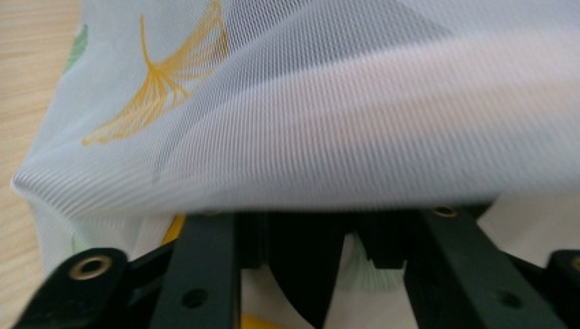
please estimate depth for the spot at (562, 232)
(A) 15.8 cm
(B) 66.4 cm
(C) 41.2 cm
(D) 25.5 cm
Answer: A
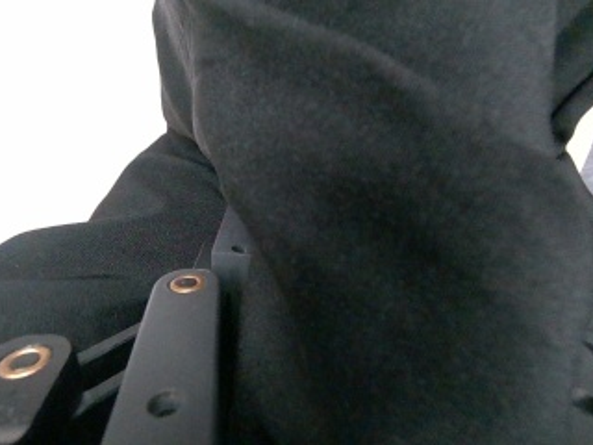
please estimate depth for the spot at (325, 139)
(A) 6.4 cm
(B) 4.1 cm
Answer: A
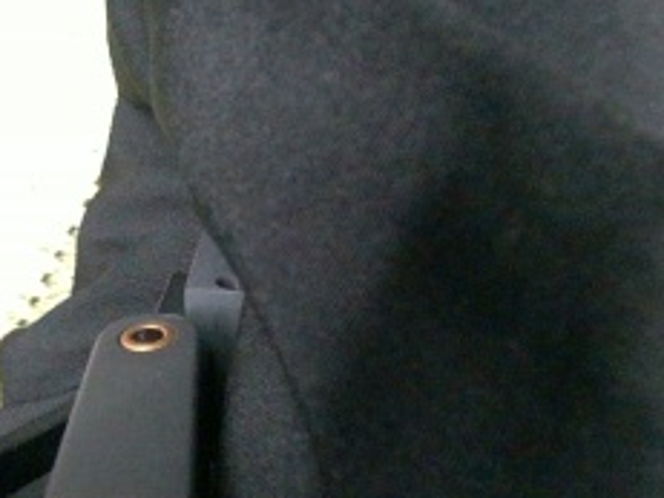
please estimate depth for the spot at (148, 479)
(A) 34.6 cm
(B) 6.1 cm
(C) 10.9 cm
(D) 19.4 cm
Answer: B
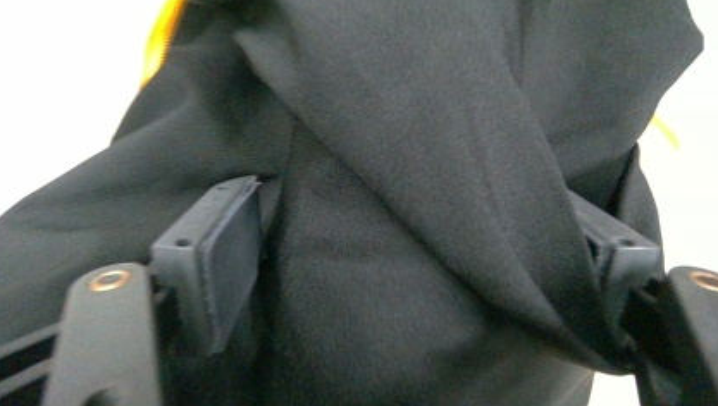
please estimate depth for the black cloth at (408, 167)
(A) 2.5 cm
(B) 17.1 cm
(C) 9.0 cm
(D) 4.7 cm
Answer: C
